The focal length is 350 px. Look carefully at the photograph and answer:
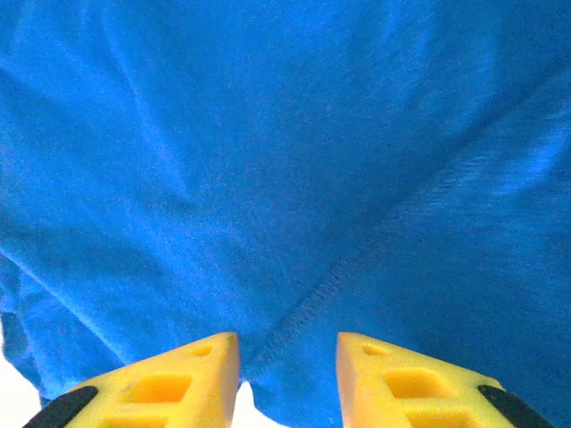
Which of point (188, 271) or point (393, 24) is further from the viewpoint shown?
point (188, 271)

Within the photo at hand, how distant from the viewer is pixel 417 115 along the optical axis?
10.8cm

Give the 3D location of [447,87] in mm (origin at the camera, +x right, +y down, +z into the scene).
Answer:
(47, -38, 102)

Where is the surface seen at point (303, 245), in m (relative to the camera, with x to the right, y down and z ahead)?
(0.007, 0.011, 0.140)

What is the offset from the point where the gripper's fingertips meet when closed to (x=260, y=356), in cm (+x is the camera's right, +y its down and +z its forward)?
(-1.2, 2.8, 6.7)

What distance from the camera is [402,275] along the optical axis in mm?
117

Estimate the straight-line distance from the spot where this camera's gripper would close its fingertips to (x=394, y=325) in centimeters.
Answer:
4.5

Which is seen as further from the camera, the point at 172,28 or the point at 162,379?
the point at 172,28

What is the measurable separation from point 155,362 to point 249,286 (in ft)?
0.290

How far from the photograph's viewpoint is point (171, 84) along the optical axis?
0.171 metres

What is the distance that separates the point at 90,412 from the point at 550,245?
11.1 centimetres

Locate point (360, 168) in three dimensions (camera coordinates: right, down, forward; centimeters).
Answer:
(2.6, -1.7, 12.1)

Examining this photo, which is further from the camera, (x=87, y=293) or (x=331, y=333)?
(x=87, y=293)

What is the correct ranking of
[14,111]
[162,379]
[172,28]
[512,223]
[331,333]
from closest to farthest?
[162,379], [512,223], [331,333], [172,28], [14,111]

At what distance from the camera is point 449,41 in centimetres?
9.9

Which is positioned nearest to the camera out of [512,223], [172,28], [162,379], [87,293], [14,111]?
[162,379]

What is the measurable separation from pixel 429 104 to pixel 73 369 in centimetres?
31.1

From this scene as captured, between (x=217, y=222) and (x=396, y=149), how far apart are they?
8.9 centimetres

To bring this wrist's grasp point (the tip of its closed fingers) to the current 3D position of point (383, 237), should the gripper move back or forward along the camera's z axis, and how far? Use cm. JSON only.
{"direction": "forward", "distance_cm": 2.7}

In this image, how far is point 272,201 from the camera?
0.475 feet

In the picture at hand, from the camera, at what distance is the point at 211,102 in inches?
6.19

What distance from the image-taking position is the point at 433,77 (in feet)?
0.339

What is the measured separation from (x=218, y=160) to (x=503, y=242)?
0.116 metres

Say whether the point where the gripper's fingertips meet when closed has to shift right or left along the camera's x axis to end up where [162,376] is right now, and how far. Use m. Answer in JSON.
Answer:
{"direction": "left", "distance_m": 0.025}

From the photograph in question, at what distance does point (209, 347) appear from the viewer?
0.265ft

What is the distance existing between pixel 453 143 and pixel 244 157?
0.269ft

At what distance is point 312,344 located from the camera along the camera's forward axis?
14.3 centimetres
